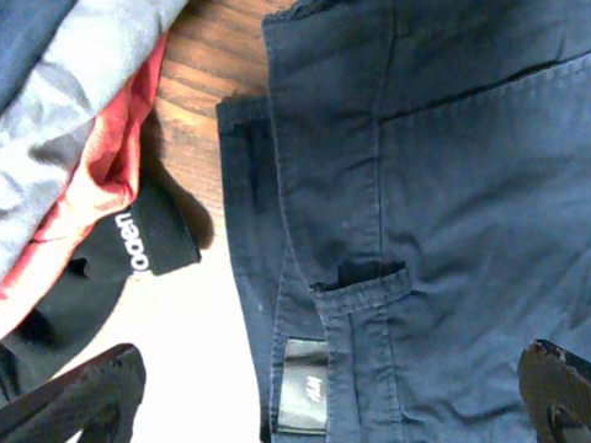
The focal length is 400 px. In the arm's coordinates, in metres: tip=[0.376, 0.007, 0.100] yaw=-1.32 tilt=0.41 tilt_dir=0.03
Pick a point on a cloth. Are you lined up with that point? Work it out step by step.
Cloth: at (11, 185)
Going straight down, the gripper lands at: (310, 275)
Offset right in the image ≈ -0.109 m
Offset up in the image ≈ 0.042 m
Image right, in the arm's axes = (cos(yaw), sin(yaw)) = (cos(-1.32), sin(-1.32)) = (0.248, -0.969)
Image up, in the arm's axes = (-sin(yaw), cos(yaw)) = (0.969, 0.248)
Move = offset right × image right + offset up × image up = -0.109 × (0.248, -0.969) + 0.042 × (0.969, 0.248) = (0.014, 0.116) m
Goal = tip + move = (0.376, 0.007) + (0.014, 0.116) = (0.390, 0.123) m
Distance to move = √(0.014² + 0.116²) = 0.117 m
Lined up (within 0.02 m)? 0.117 ≥ 0.02, so no
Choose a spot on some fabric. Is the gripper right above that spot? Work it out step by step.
Fabric: at (101, 191)
Going straight down, the gripper lands at: (310, 275)
Offset right in the image ≈ -0.082 m
Offset up in the image ≈ 0.041 m
Image right, in the arm's axes = (cos(yaw), sin(yaw)) = (cos(-1.32), sin(-1.32)) = (0.248, -0.969)
Image up, in the arm's axes = (-sin(yaw), cos(yaw)) = (0.969, 0.248)
Move = offset right × image right + offset up × image up = -0.082 × (0.248, -0.969) + 0.041 × (0.969, 0.248) = (0.019, 0.090) m
Goal = tip + move = (0.376, 0.007) + (0.019, 0.090) = (0.395, 0.097) m
Distance to move = √(0.019² + 0.090²) = 0.092 m
Lined up (within 0.02 m)? 0.092 ≥ 0.02, so no
